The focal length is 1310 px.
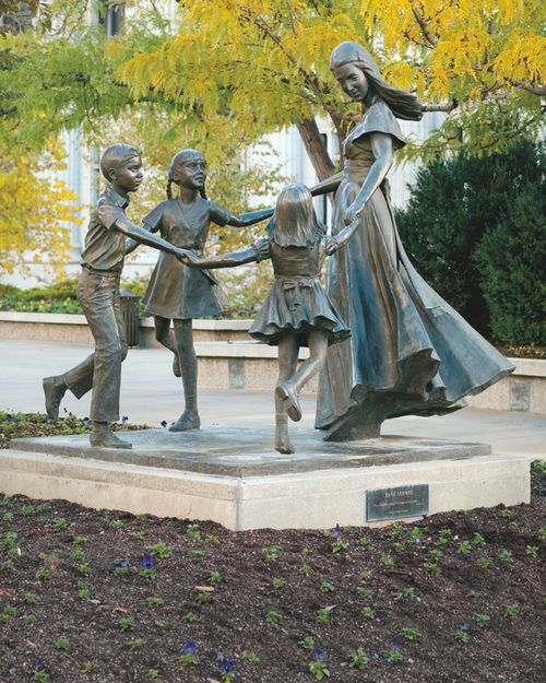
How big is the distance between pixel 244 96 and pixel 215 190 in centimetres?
1258

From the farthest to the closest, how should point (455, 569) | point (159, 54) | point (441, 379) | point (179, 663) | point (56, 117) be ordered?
1. point (56, 117)
2. point (159, 54)
3. point (441, 379)
4. point (455, 569)
5. point (179, 663)

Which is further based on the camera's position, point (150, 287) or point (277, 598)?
point (150, 287)

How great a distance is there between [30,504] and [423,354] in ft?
7.43

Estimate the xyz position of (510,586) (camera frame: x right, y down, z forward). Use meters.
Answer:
(1.08, 1.11, 5.94)

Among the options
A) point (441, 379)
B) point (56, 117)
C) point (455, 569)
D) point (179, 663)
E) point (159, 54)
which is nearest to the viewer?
point (179, 663)

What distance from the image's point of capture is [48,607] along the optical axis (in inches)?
202

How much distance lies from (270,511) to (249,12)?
291 inches

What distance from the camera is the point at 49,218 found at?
30.2m

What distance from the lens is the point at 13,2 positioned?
10.2m

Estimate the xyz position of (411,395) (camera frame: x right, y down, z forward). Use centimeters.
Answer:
(78, 30, 743)

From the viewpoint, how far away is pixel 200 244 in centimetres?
786

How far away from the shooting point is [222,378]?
595 inches

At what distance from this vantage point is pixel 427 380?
727cm

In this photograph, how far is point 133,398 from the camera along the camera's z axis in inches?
542

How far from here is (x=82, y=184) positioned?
3753cm

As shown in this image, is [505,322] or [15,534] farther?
[505,322]

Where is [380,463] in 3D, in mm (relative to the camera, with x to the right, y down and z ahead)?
(566, 644, 6910)

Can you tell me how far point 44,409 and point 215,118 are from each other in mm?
9379

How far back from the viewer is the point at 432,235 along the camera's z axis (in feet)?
49.5

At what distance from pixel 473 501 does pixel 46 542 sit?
2.41m

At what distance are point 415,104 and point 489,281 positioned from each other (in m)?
6.76

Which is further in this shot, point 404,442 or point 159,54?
point 159,54
